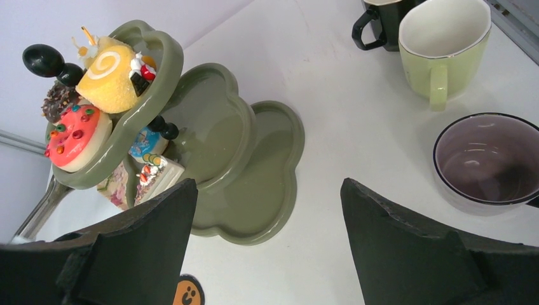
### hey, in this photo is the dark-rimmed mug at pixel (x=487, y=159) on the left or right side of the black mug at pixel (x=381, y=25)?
right

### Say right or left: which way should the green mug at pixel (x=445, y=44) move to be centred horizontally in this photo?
left

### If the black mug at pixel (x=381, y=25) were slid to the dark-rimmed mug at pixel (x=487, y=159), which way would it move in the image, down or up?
down

